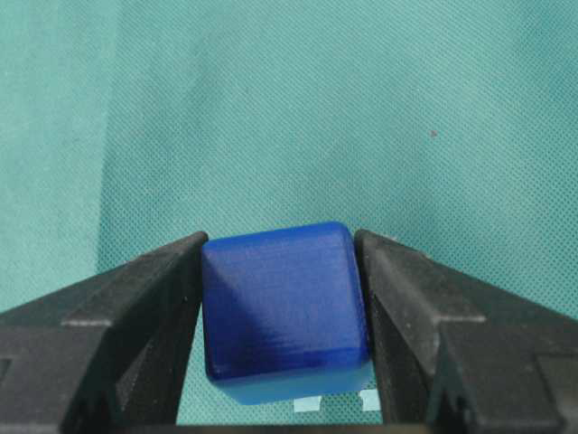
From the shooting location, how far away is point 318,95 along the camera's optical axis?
22.8cm

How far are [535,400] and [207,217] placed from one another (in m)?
0.156

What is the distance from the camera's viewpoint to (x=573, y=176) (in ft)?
0.681

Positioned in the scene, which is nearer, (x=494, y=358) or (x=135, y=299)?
(x=494, y=358)

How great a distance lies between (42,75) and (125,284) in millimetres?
170

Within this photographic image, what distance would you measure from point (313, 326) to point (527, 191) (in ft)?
0.385

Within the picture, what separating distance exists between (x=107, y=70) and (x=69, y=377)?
189 millimetres

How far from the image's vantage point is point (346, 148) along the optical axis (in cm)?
22.1

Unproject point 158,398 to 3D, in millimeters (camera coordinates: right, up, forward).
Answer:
(-26, -35, 121)

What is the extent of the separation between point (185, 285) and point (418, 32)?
0.149 metres

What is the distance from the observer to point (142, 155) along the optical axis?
0.753 feet

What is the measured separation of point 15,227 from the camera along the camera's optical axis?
226mm

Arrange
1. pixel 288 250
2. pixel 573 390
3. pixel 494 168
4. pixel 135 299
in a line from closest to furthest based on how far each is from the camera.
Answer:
pixel 573 390 < pixel 135 299 < pixel 288 250 < pixel 494 168

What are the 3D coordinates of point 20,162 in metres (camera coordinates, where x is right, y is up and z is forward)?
(-0.105, 0.025, 0.235)

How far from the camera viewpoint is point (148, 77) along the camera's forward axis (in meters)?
0.239

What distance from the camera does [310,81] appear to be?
230 mm

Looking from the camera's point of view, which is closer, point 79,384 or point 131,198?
point 79,384

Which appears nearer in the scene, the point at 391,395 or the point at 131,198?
the point at 391,395

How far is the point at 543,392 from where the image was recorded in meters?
0.078

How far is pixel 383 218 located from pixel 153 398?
11.9 centimetres

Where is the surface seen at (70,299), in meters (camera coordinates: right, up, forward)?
(-0.036, -0.012, 0.100)

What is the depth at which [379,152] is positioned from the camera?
0.719 feet

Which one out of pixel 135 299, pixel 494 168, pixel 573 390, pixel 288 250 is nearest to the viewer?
pixel 573 390
